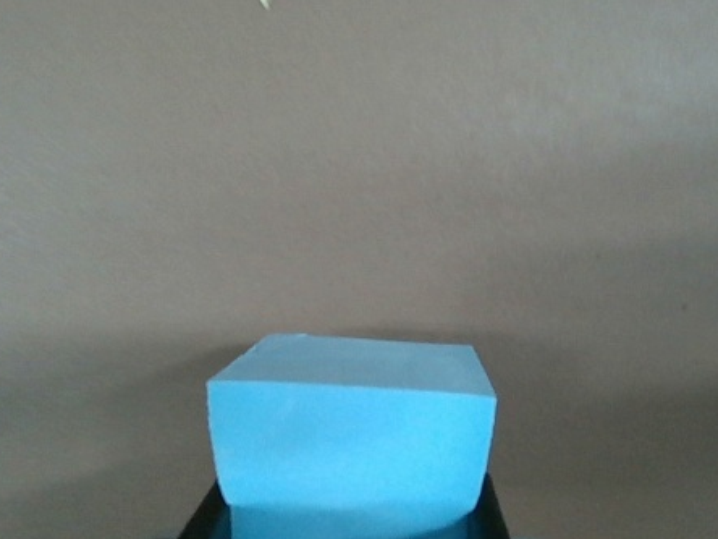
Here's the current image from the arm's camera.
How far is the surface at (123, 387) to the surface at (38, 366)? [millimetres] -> ~29mm
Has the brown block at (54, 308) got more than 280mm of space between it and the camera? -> I'd need a view that shows the brown block, and this one doesn't.
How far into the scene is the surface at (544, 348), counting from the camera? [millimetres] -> ~221mm
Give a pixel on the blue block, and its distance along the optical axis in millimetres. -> (351, 454), 134mm
